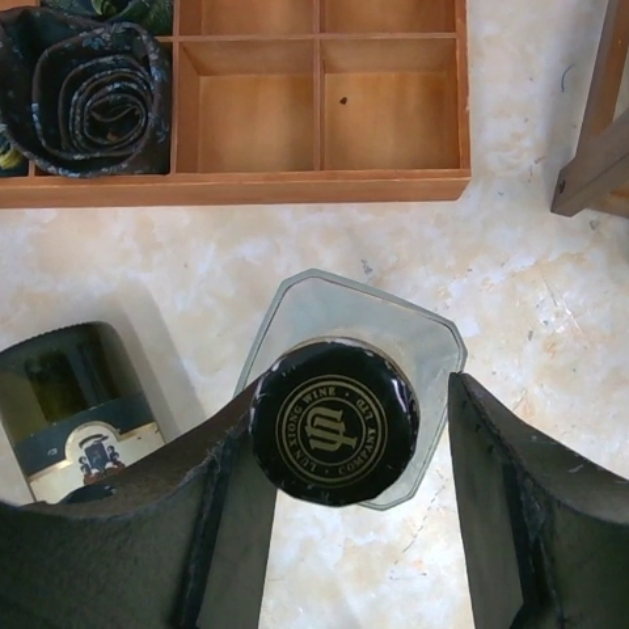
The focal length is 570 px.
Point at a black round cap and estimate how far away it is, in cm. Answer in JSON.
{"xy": [334, 405], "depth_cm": 9.5}
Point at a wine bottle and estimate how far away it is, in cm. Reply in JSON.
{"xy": [60, 379], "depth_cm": 30.4}
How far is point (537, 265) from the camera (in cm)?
37.3
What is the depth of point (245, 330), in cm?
37.0
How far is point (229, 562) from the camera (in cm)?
8.7
